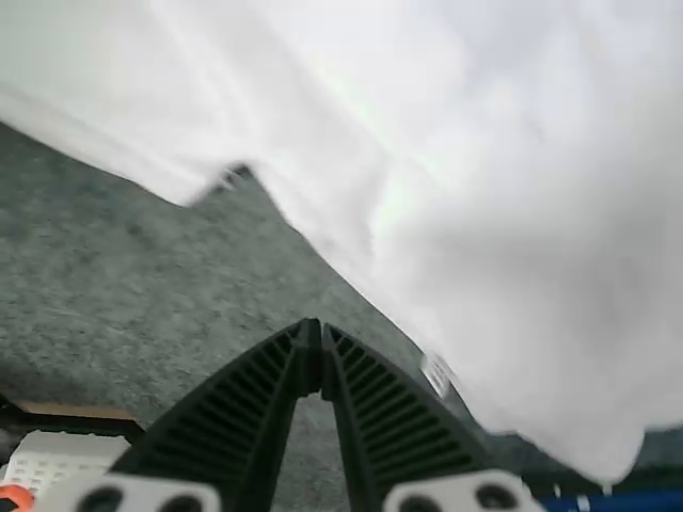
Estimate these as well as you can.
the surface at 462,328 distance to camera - 20.3 cm
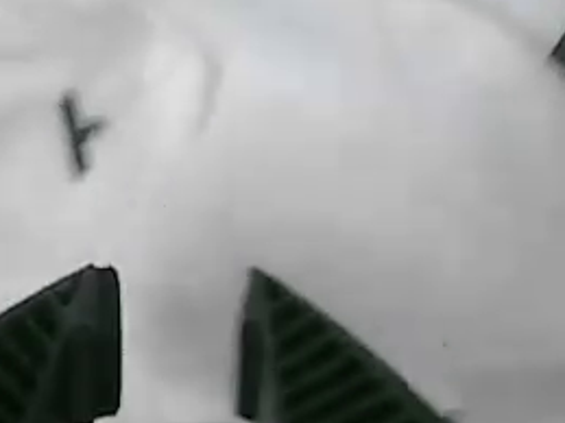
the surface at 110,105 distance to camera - 17.2 cm
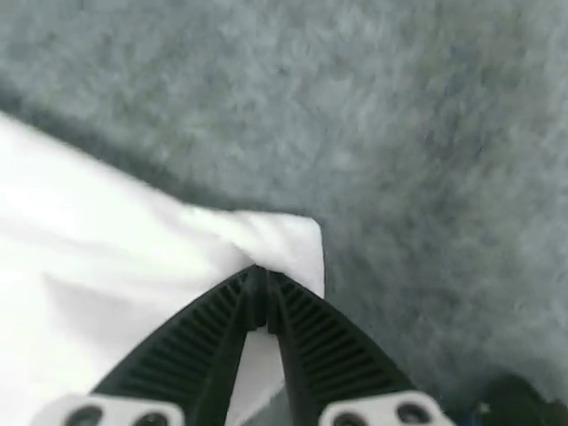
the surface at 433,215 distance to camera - 13.7 cm
